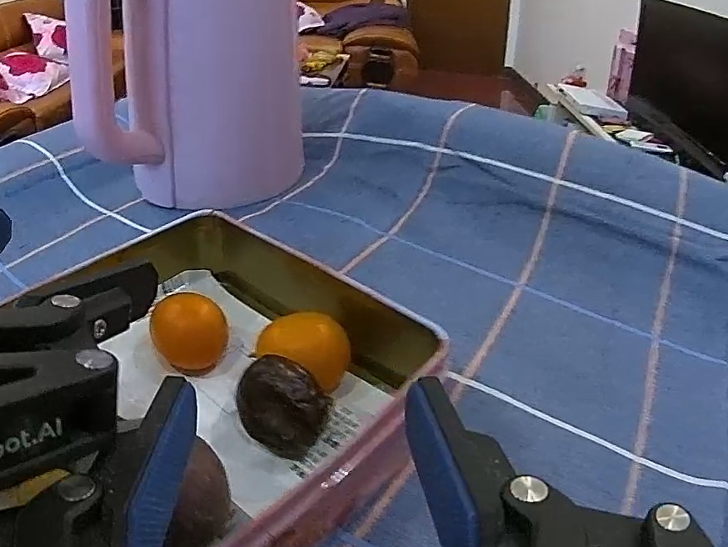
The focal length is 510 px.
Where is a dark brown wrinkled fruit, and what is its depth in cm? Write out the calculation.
Location: (284, 409)
Edges: (241, 377), (321, 432)
Span in pixels = √((321 - 241)² + (432 - 377)²) = 97 px
Real span ≈ 3.5 cm
Distance = focal length × real span / span in pixels = 510 × 3.5 / 97 = 18.4 cm
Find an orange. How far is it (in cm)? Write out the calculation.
Location: (307, 338)
Edges: (268, 324), (347, 365)
Span in pixels = √((347 - 268)² + (365 - 324)²) = 89 px
Real span ≈ 3.6 cm
Distance = focal length × real span / span in pixels = 510 × 3.6 / 89 = 20.6 cm
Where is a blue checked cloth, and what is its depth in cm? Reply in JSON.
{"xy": [655, 334], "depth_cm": 23.3}
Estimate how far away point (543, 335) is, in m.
0.240
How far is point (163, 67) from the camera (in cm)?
30.3
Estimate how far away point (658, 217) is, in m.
0.266
